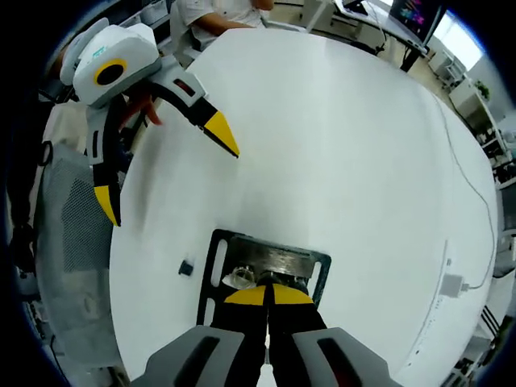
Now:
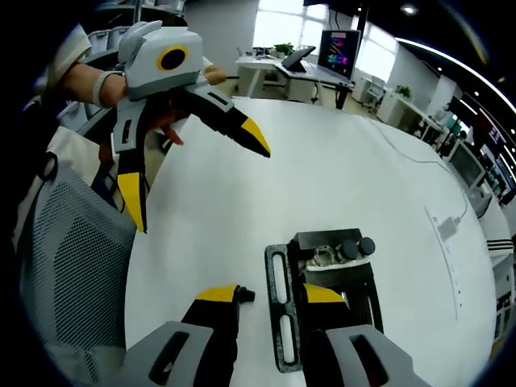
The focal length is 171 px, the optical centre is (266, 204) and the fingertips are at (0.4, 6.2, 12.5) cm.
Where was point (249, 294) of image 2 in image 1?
[188, 268]
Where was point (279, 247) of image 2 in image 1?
[228, 235]
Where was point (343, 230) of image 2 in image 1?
[299, 254]
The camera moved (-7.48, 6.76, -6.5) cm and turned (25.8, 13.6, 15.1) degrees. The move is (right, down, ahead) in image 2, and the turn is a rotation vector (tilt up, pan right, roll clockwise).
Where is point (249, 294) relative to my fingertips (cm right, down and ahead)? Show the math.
Match in image 1: (188, 268)
Lens distortion: too large to triangulate
Estimated depth ≈ 15.7 cm
Right of the camera ≈ -1.7 cm
Down from the camera ≈ 9.1 cm
Offset = (right, down, depth) − fingertips = (-1.7, 9.1, 15.7) − (0.4, 6.2, 12.5) = (-2.1, 2.9, 3.2) cm
Would the fingertips close on that exact spot? no
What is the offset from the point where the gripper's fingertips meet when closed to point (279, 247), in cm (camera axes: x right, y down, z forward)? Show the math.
Match in image 1: (228, 235)
Lens distortion: small
Without the rotation = (228, 235) rotated by (-25.8, -13.6, -15.1) degrees = (192, 356)
Disparity in y = 356 − 247 = 109 px
Pixels from centre = 356 − 204 = 152 px
Depth = (focal length × move down − pixels from centre × move ahead) / disparity = (171 × 6.76 − 152 × (-6.5)) / 109 = (1155.96 − (-988)) / 109 = 2143.96 / 109 = 19.7 cm
Right of the camera ≈ 1.6 cm
Down from the camera ≈ 5.1 cm
Offset = (right, down, depth) − fingertips = (1.6, 5.1, 19.7) − (0.4, 6.2, 12.5) = (1.2, -1.1, 7.2) cm
Would the fingertips close on that exact spot? no
